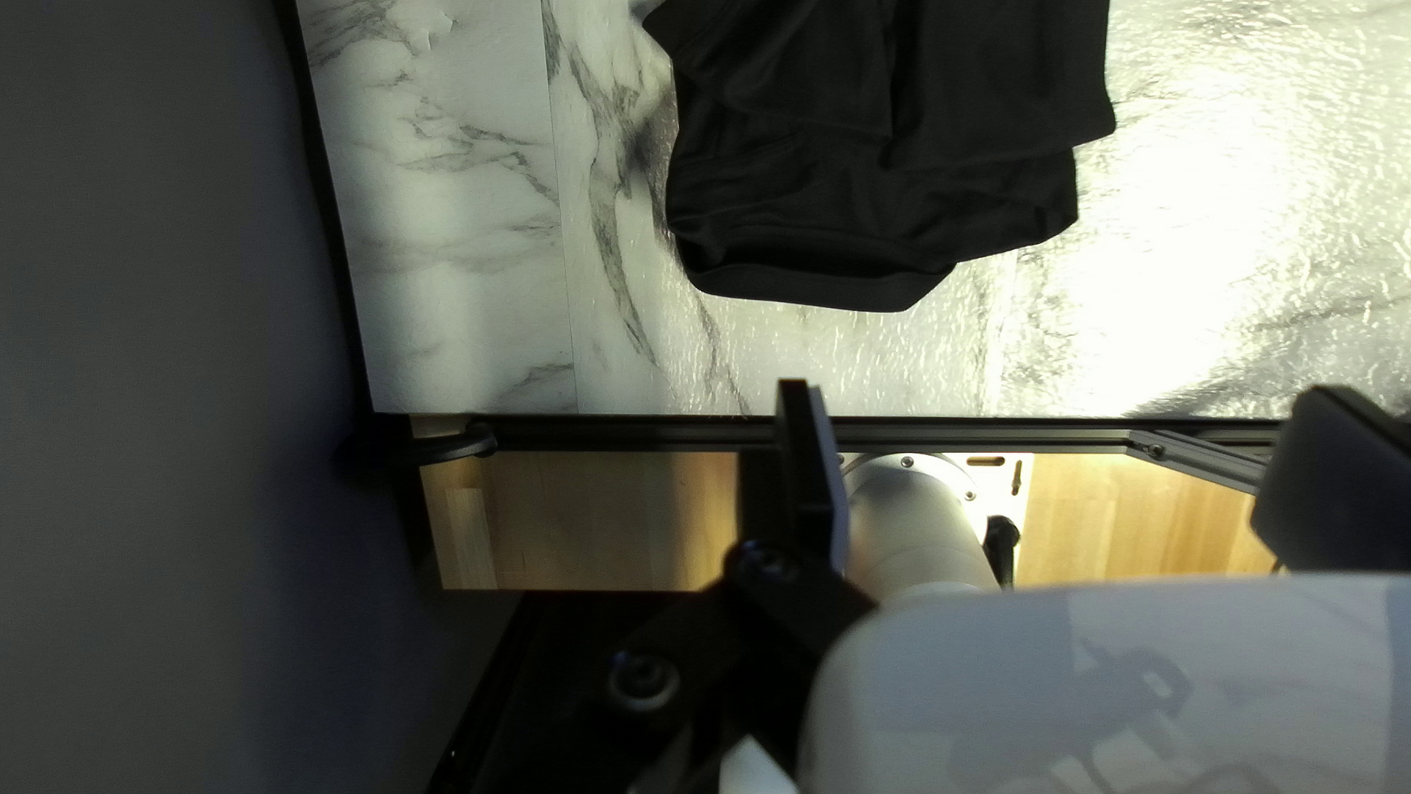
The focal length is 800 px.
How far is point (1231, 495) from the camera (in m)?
0.594
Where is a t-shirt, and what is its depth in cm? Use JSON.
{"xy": [889, 117], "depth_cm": 48.0}
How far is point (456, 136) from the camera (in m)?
0.526
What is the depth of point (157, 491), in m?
0.425
